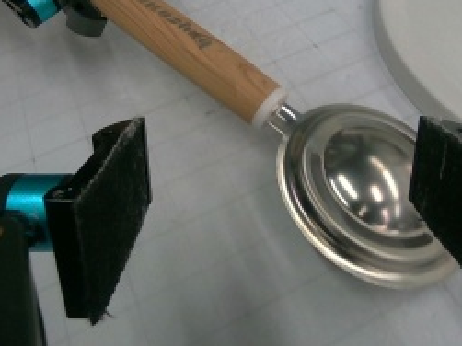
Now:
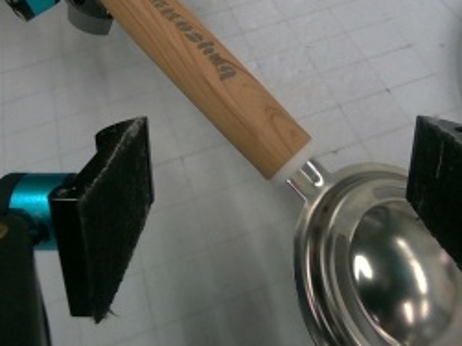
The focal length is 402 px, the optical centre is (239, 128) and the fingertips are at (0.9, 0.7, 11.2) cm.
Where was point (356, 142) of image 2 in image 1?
[290, 88]
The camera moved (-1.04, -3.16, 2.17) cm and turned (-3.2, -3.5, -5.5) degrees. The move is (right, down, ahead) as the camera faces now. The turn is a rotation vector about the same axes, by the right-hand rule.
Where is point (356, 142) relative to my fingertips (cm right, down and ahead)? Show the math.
Match in image 1: (290, 88)
Lens distortion: small
With the camera's turn undone = (290, 88) rotated by (3.2, 3.5, 5.5) degrees = (320, 71)
Shift in y = 71 - 142 = -71 px
Pixels from centre = 71 - 128 = -57 px
Depth = (focal length × move down - pixels from centre × move ahead) / shift = (402 × (-3.16) - (-57) × 2.17) / (-71) = (-1270.32 - (-123.69)) / (-71) = -1146.63 / (-71) = 16.1 cm
Right of the camera = (x - centre x) × depth / focal length = (356 - 239) × 16.1 / 402 = 4.7 cm
Down from the camera = (y - centre y) × depth / focal length = (142 - 128) × 16.1 / 402 = 0.6 cm
From the fingertips = (right, down, depth) - fingertips = (4.7, 0.6, 16.1) - (0.9, 0.7, 11.2) = (3.8, -0.1, 4.9) cm
Is that point where the fingertips would close? no
